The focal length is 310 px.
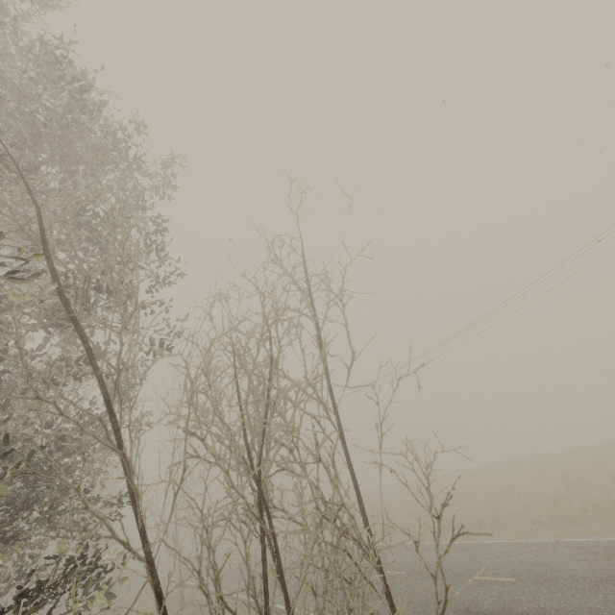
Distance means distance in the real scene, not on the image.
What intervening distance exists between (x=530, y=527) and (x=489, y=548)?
8.41 feet

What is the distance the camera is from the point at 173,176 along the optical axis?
9977 mm

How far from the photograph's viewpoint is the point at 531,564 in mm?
11070

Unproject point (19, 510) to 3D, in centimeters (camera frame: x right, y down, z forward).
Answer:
(-588, 415, 628)

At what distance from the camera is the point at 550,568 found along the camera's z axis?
1046 centimetres

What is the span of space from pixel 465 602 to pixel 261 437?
10.8 m

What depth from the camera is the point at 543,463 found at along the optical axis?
2502 centimetres

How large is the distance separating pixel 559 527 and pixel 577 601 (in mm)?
6917

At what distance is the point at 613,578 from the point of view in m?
8.93

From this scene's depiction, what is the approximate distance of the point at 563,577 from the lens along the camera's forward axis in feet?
32.0

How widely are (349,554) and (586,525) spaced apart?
1508cm

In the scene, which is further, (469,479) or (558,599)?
(469,479)

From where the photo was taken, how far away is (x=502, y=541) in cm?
1400

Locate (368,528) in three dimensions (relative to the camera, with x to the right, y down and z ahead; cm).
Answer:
(98, 353, 492)

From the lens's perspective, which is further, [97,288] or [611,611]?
[611,611]

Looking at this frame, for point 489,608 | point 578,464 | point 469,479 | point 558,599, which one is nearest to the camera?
point 558,599

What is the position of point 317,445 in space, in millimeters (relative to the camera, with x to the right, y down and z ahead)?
(163, 2228, 4969)

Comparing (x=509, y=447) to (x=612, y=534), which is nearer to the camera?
(x=612, y=534)

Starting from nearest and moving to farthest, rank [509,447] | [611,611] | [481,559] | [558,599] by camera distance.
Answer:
1. [611,611]
2. [558,599]
3. [481,559]
4. [509,447]

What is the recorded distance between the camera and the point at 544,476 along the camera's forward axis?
21.5 meters

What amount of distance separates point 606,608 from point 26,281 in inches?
565
